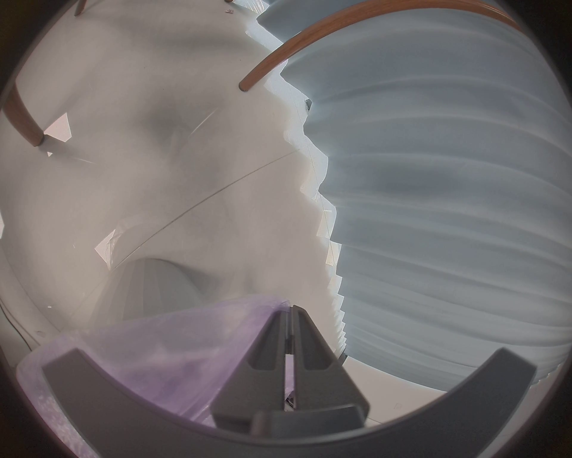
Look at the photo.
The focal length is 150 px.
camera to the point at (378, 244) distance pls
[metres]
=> The point at (378, 244) sits about 0.478 metres away.
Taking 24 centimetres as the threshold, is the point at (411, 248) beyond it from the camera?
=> Yes
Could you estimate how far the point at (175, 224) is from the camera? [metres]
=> About 0.247 metres.
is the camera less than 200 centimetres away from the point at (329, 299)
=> Yes
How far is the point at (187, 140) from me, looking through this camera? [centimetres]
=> Estimated at 22.9 centimetres.
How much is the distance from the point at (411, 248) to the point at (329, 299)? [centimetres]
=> The distance is about 56.2 centimetres.
